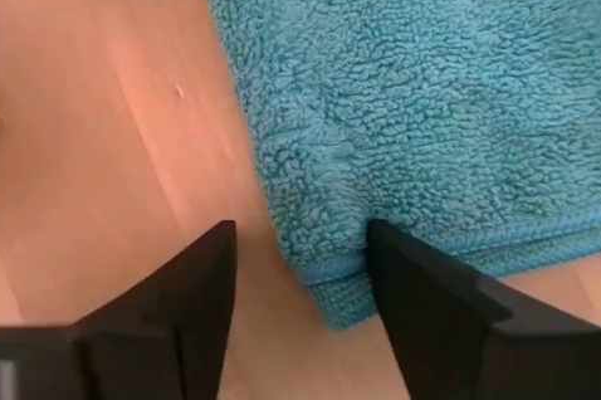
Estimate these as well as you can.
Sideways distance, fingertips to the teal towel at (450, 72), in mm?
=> The lateral shift required before the jaws line up with the teal towel at (450, 72) is 39 millimetres right.
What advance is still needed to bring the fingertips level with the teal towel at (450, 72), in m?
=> Along the gripper's pointing direction, the teal towel at (450, 72) lies ahead of the fingertips by 0.017 metres.
